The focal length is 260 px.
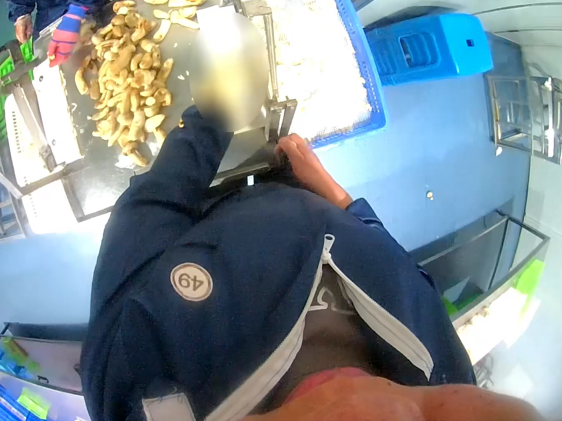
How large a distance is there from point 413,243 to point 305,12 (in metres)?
1.634

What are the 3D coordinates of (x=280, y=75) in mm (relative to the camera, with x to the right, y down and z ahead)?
(7, -398, 687)

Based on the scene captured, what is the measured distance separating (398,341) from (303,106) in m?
0.738

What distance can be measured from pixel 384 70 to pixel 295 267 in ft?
4.054

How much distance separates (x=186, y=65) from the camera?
48.2 cm

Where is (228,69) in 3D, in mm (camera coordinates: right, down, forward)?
(-102, -287, 455)

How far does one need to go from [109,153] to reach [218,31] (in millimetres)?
399

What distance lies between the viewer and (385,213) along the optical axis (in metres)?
1.663

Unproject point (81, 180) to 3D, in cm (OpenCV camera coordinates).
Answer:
(-51.9, -7.4, 51.9)

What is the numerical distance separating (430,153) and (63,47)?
6.036ft

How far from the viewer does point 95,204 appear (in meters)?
0.551

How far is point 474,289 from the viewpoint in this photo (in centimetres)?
182.4

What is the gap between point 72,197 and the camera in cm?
52.8

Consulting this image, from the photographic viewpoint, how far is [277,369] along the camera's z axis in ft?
0.431

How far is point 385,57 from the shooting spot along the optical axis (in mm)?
988

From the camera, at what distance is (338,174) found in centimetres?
151.1

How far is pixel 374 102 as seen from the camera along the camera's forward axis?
2.523 ft
